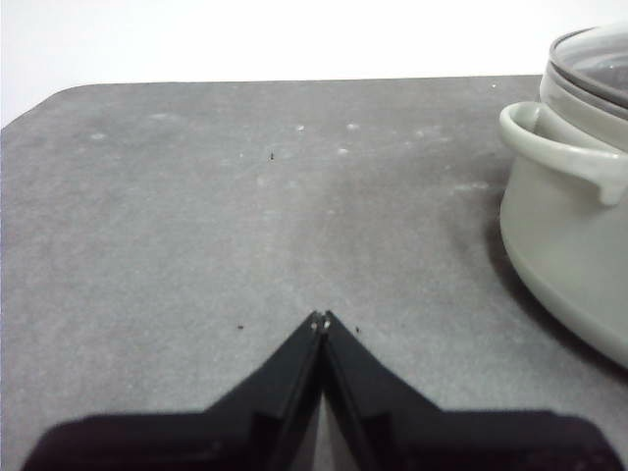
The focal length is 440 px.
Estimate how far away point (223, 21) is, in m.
0.68
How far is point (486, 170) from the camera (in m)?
0.44
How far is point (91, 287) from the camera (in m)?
0.31
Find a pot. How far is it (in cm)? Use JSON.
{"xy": [574, 196], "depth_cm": 22.1}
